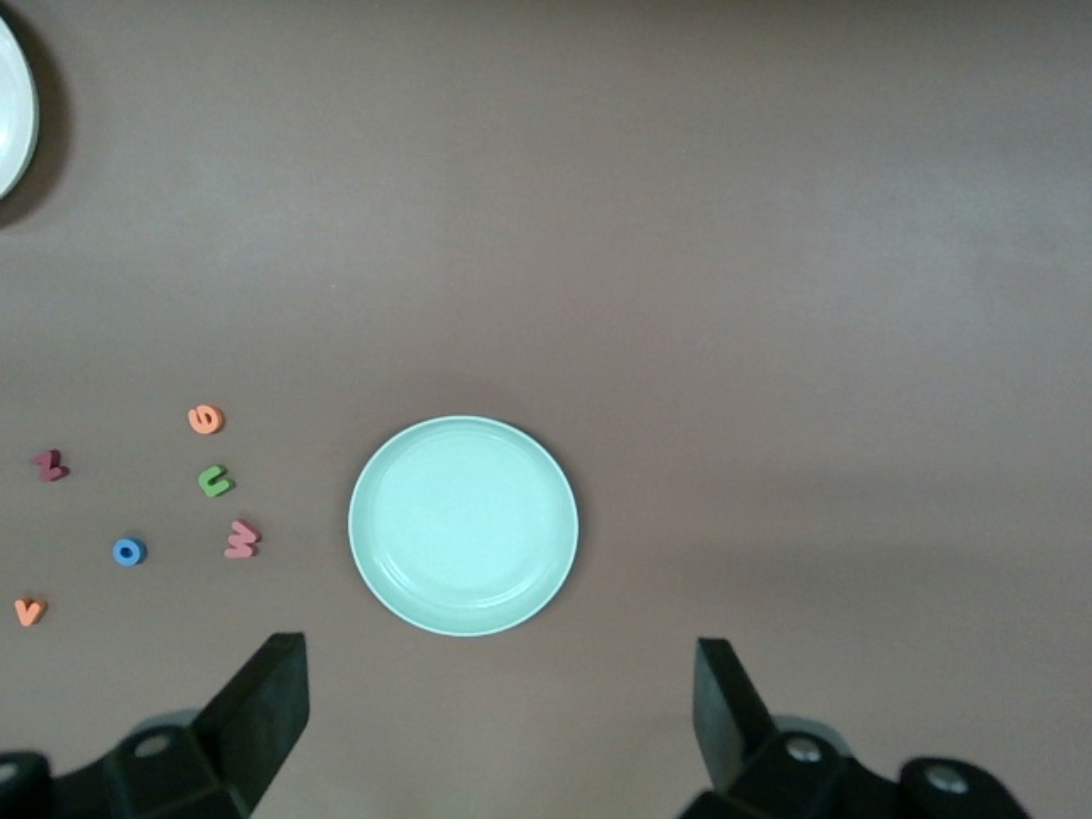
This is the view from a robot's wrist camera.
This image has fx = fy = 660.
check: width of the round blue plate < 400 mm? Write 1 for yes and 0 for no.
1
